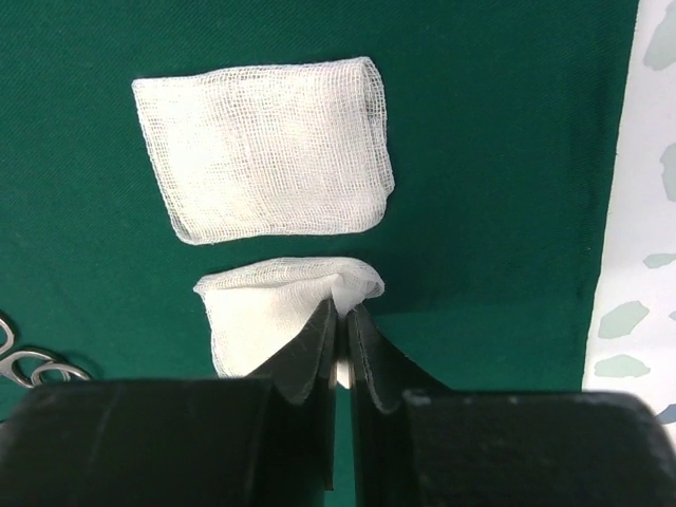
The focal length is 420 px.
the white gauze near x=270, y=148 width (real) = 2.7 inches
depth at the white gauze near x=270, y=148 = 4.7 inches
